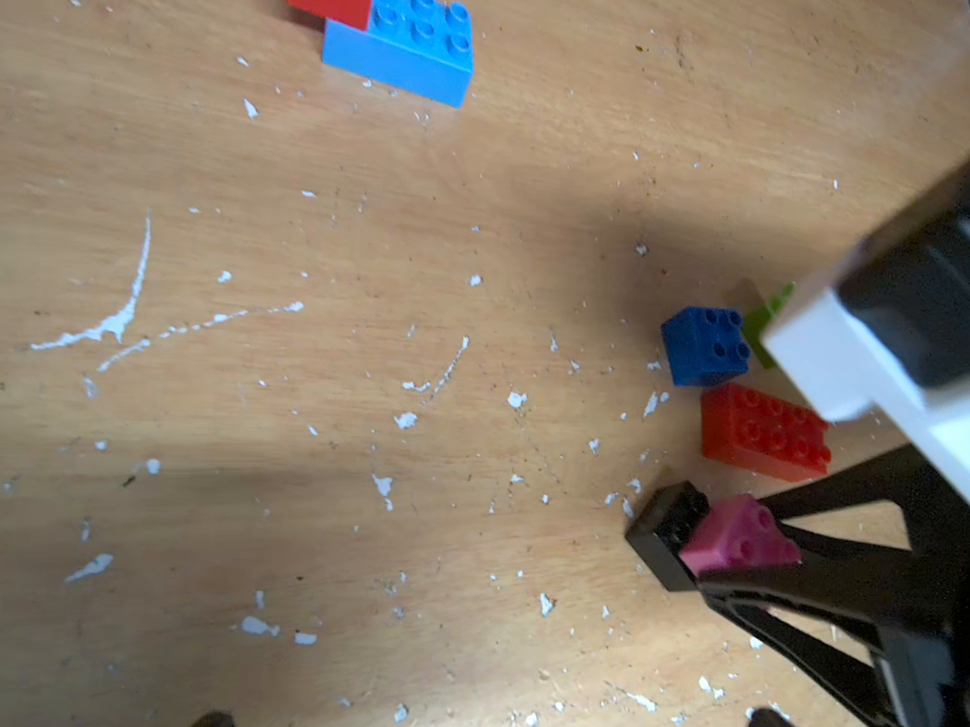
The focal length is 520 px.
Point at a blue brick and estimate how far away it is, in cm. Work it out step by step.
Position in the image: (701, 334)
Endpoints: (667, 354), (741, 338)
Span in pixels = sqrt((741 - 667)**2 + (354 - 338)**2) = 76 px
True span ~ 3.8 cm
Depth = focal length * true span / span in pixels = 520 * 3.8 / 76 = 26.0 cm
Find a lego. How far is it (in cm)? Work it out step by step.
Position in the image: (762, 434)
Endpoints: (701, 414), (830, 453)
Span in pixels = sqrt((830 - 701)**2 + (453 - 414)**2) = 135 px
True span ~ 7.0 cm
Depth = focal length * true span / span in pixels = 520 * 7.0 / 135 = 27.0 cm
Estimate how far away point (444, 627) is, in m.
0.188
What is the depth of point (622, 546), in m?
0.227
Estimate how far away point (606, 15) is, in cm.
31.1
